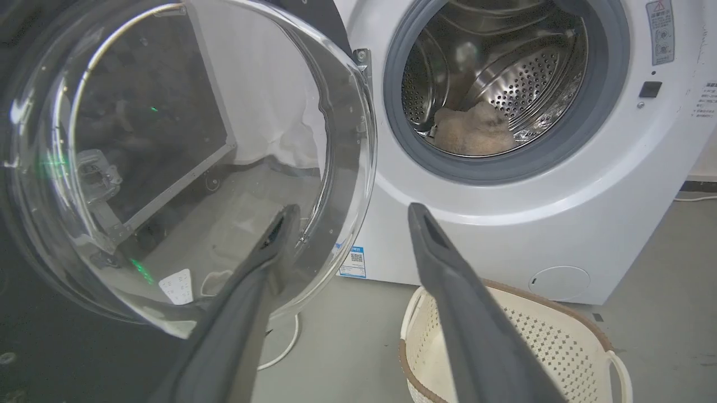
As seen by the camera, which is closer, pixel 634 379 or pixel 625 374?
pixel 625 374

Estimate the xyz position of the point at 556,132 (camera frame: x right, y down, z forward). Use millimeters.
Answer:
(338, -105, 451)

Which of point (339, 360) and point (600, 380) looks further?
point (339, 360)

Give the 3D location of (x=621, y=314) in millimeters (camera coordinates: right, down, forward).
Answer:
(595, 269, 580)

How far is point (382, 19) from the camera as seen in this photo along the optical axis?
38.9 cm

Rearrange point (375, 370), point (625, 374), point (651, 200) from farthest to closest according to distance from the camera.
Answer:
point (375, 370), point (651, 200), point (625, 374)

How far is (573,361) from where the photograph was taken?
1.471 feet

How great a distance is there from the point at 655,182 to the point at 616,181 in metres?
0.06

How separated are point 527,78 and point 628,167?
0.36 m

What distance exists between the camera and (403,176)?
0.52 m

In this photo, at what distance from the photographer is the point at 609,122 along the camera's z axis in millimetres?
394

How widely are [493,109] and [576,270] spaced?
0.37 meters

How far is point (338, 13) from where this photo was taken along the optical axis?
0.32 metres

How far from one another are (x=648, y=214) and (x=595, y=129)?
0.19 meters

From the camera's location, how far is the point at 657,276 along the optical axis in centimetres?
64.1

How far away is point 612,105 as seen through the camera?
0.38 metres

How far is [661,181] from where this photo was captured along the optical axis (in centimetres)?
40.1

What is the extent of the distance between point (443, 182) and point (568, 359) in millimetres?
378

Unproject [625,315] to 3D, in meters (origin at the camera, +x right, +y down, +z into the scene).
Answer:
(0.600, 0.270, 0.575)

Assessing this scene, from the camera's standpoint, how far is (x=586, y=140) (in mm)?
415

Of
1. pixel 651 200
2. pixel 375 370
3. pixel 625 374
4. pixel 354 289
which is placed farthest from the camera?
pixel 354 289

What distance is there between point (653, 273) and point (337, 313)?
0.81 m

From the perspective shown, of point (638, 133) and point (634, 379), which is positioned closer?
point (638, 133)
